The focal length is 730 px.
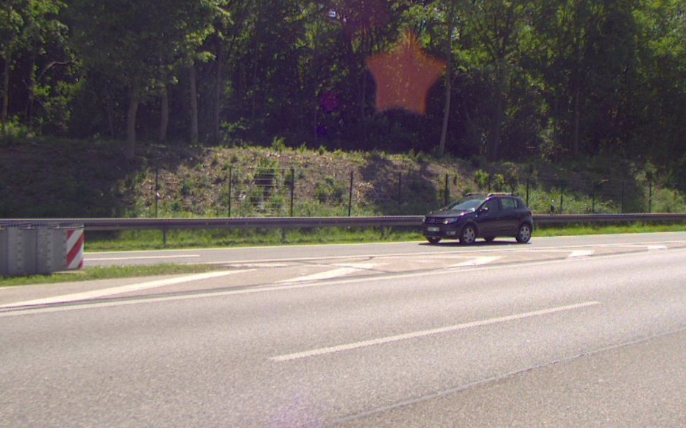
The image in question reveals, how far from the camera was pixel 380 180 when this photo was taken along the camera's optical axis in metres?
32.9

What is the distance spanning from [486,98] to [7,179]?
3538 centimetres

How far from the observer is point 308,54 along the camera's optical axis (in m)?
52.7

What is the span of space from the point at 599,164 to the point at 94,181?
103 feet

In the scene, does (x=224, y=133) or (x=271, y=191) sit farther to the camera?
(x=224, y=133)

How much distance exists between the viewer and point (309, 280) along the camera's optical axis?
12.6 metres

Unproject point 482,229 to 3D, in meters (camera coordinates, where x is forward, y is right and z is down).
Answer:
(23.29, 4.35, 0.47)

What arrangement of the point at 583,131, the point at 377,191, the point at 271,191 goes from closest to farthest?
the point at 271,191, the point at 377,191, the point at 583,131

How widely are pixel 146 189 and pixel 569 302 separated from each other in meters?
19.1

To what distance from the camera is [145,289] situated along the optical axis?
11.2 m

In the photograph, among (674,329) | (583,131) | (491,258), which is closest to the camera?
(674,329)

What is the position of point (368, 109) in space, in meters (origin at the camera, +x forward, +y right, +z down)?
(55.38, 1.83, -7.65)

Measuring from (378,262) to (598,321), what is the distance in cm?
763

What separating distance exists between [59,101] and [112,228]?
20.4 m

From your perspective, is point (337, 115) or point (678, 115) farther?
point (678, 115)

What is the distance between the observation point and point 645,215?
34676 mm

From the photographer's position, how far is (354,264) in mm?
15803

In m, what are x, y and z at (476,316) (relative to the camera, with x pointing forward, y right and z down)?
(9.12, 1.62, 1.21)

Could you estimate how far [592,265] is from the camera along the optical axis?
52.8ft

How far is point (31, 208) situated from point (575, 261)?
16.9 metres

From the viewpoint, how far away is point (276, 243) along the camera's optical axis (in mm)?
22128

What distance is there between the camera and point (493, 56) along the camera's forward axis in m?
48.7

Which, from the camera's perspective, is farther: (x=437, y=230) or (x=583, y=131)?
(x=583, y=131)
